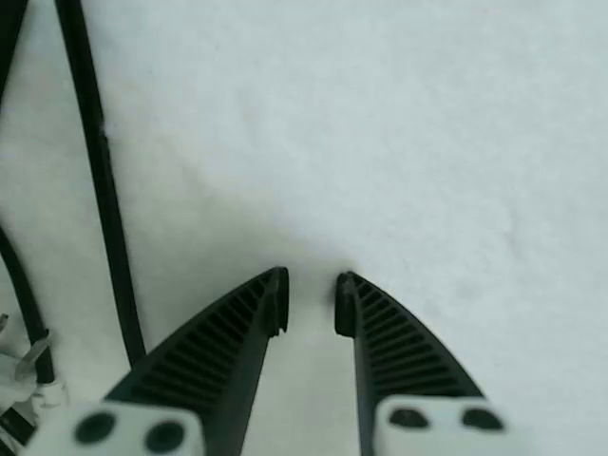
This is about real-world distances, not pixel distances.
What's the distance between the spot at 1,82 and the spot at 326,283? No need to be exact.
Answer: Around 109 mm
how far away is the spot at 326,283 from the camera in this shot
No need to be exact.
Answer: Around 137 mm
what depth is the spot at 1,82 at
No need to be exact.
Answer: Around 117 mm
